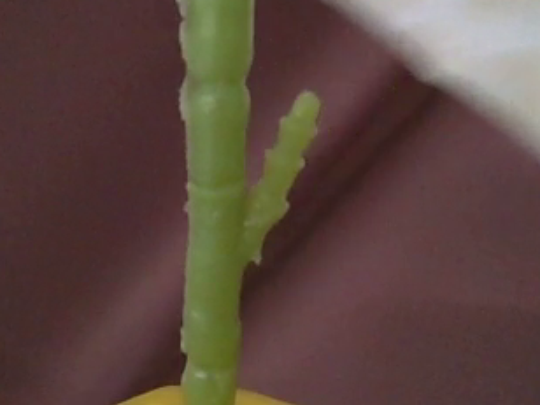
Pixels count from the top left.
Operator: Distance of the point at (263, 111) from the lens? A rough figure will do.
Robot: Close to 31 centimetres.
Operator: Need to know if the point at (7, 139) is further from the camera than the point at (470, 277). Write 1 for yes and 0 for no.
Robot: 1
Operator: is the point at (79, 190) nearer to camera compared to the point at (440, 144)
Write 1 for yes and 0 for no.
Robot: 0
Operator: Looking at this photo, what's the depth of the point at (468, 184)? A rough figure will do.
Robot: Roughly 27 centimetres.
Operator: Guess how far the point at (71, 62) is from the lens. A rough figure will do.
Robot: Roughly 36 centimetres from the viewpoint.
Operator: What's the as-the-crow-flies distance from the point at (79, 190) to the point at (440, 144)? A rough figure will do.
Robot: The distance is about 17 centimetres.
